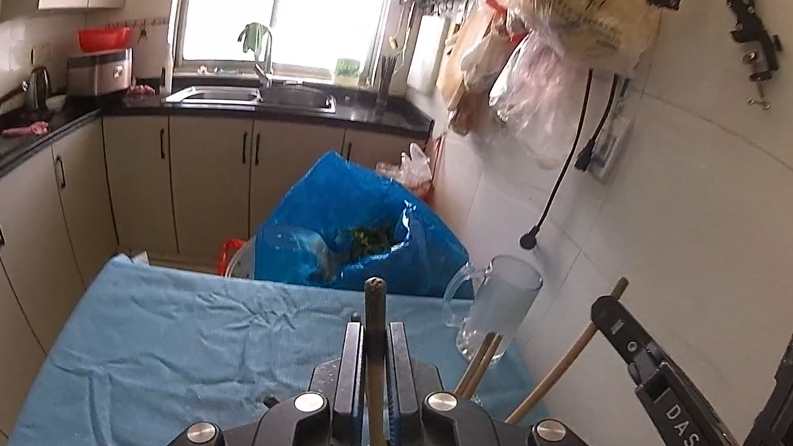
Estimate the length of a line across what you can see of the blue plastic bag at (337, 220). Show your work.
Physical span ≈ 40.1 cm
Opposite edges: (272, 213), (452, 233)
Span in the image = sqrt((452 - 272)^2 + (233 - 213)^2) = 181 px
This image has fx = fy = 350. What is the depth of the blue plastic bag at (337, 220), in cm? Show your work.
Distance = focal length * physical span / span in the image = 350 * 40.1 / 181 = 77.5 cm
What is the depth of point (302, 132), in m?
1.318
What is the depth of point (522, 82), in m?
0.547
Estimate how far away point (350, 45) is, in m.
1.703
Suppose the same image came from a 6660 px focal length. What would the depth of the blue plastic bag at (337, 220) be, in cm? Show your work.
Distance = focal length * physical span / span in the image = 6660 * 40.1 / 181 = 1475.5 cm
